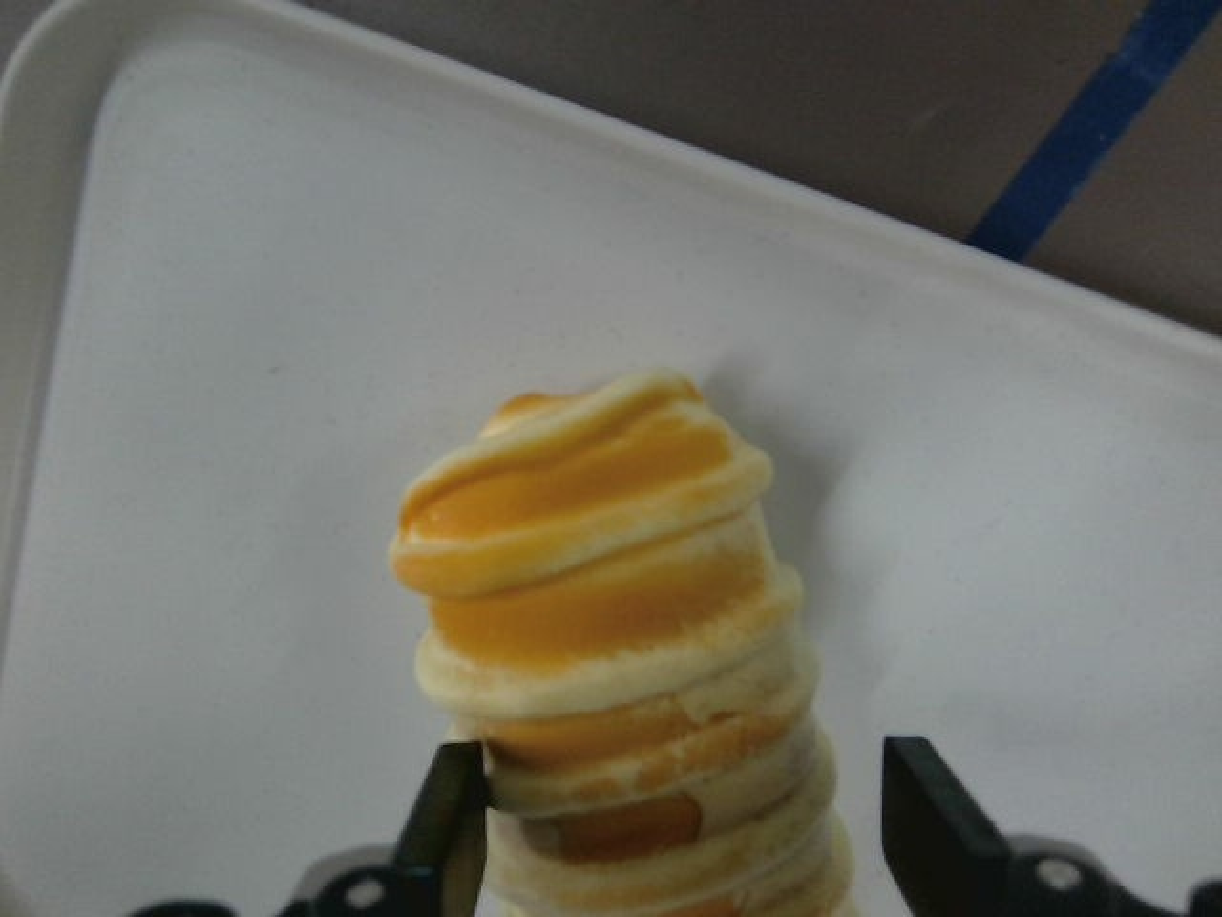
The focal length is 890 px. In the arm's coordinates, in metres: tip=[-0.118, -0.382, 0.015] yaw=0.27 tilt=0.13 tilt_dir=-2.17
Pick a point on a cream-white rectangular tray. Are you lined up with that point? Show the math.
Cream-white rectangular tray: pixel (298, 239)
Where the gripper would land: (680, 778)
Offset right in the image ≈ -0.070 m
Offset up in the image ≈ 0.097 m
Image right, in the arm's axes = (cos(yaw), sin(yaw)) = (cos(0.27), sin(0.27)) = (0.964, 0.267)
Image up, in the arm's axes = (-sin(yaw), cos(yaw)) = (-0.267, 0.964)
Move = offset right × image right + offset up × image up = -0.070 × (0.964, 0.267) + 0.097 × (-0.267, 0.964) = (-0.093, 0.075) m
Target = tip + move = (-0.118, -0.382) + (-0.093, 0.075) = (-0.211, -0.307) m
Length of the move = √((-0.093)² + 0.075²) = 0.119 m
Lined up (within 0.02 m)? 0.119 ≥ 0.02, so no
